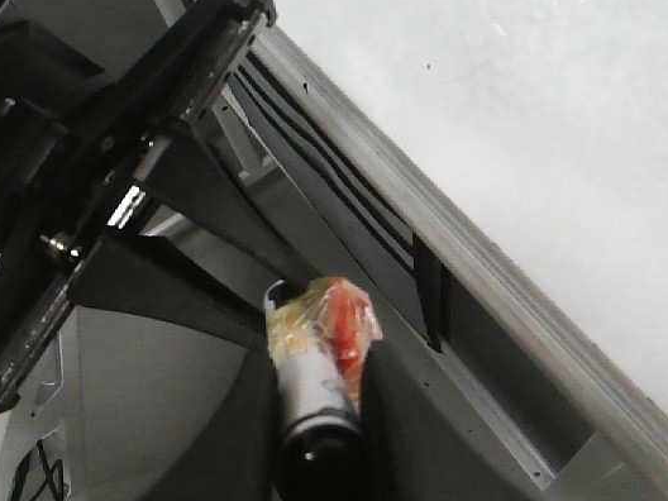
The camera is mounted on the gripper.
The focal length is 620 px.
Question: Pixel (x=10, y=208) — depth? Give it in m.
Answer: Approximately 0.174 m

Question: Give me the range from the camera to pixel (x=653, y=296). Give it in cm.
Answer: Approximately 19.6 cm

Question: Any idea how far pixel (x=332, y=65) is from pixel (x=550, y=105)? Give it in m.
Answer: Approximately 0.111 m

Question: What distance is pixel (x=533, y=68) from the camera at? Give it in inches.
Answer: Approximately 8.3 in

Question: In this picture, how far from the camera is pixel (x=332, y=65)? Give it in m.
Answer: Approximately 0.283 m

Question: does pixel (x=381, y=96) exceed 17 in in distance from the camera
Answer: Nope

